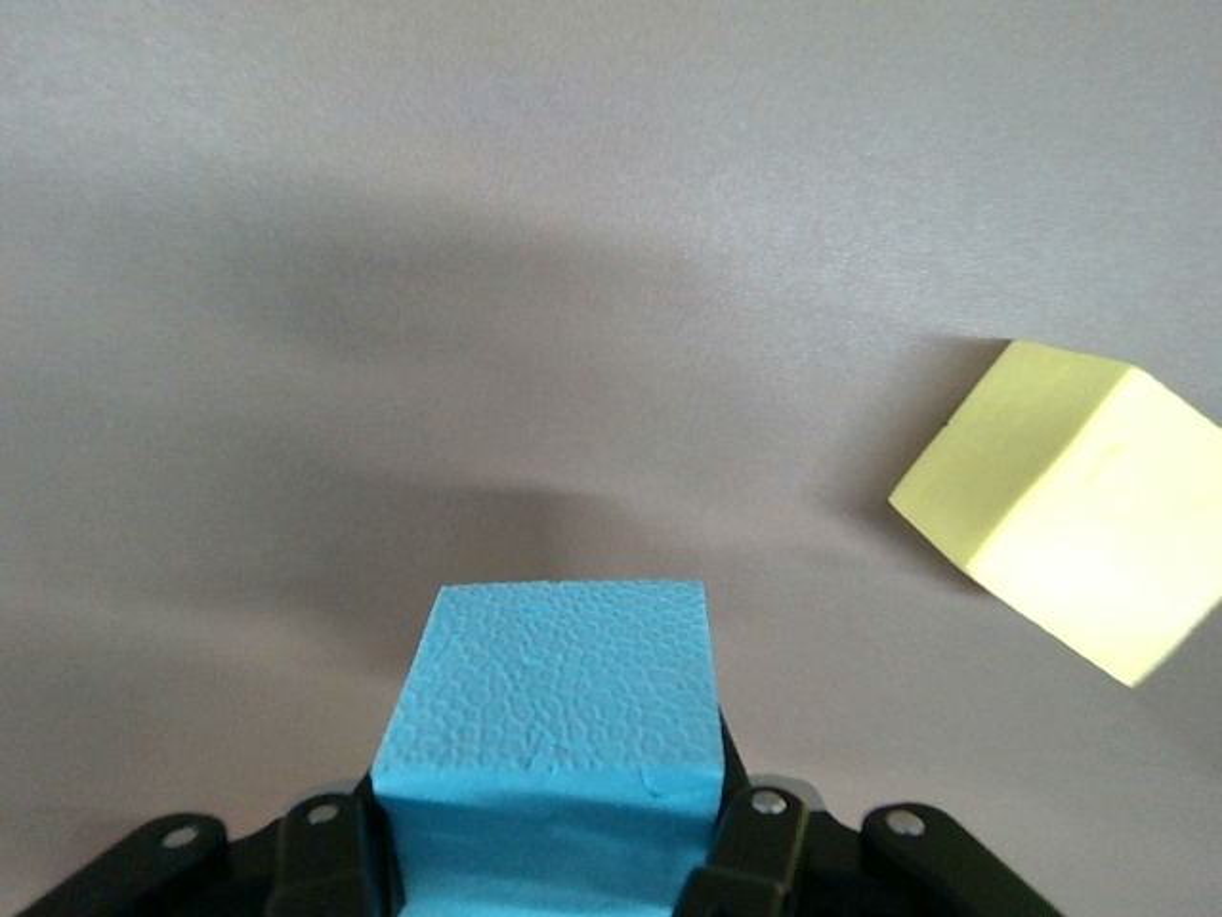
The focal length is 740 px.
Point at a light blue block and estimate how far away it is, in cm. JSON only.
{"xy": [548, 765], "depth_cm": 11.7}
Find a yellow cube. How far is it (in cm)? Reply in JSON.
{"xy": [1066, 486], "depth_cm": 17.4}
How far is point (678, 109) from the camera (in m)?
0.21
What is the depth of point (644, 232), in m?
0.22
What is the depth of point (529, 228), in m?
0.22
